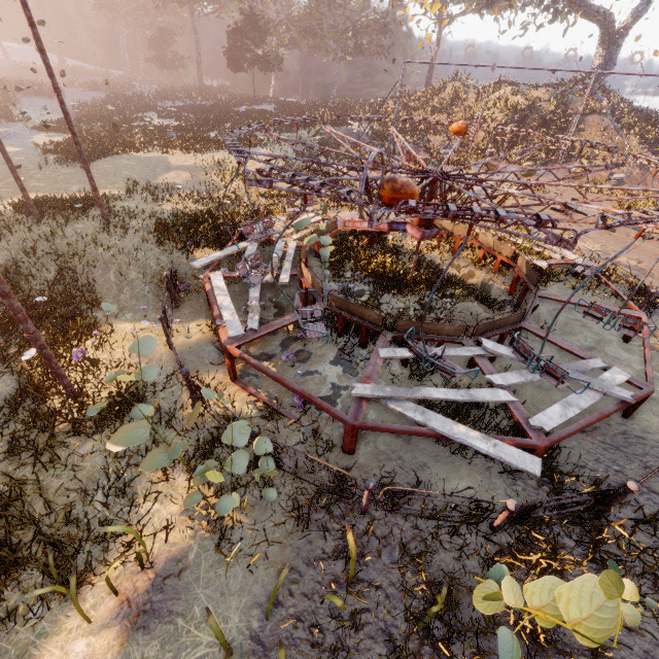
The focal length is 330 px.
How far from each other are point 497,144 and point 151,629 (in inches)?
1408

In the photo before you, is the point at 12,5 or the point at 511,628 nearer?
the point at 511,628

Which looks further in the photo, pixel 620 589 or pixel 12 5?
pixel 12 5

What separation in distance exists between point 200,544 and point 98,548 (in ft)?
4.64

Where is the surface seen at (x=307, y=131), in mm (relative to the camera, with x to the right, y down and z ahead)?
(-1863, -16684, 27734)

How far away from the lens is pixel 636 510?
541cm

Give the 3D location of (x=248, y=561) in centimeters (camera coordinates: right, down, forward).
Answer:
(-121, 348, 493)

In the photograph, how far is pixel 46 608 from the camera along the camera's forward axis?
4234mm

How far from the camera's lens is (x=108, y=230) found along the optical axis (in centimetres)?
1098

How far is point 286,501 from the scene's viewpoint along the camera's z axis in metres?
5.56

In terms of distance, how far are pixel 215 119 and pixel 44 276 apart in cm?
2615

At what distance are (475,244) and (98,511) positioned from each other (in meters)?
12.6

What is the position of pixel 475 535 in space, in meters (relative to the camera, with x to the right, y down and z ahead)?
(2.21, 3.14, 5.01)

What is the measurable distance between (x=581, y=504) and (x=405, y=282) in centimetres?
701

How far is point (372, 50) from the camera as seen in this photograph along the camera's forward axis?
166ft

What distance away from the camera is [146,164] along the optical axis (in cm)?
1848

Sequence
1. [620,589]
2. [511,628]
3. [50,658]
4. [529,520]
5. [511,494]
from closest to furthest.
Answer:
[620,589], [50,658], [511,628], [529,520], [511,494]

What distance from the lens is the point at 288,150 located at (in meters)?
22.7

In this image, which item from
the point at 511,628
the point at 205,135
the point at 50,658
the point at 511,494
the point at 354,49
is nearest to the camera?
the point at 50,658

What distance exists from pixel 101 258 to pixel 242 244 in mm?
4356

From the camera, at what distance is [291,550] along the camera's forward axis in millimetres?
4992

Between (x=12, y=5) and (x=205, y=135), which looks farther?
(x=12, y=5)

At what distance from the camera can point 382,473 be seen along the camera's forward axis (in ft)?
19.0
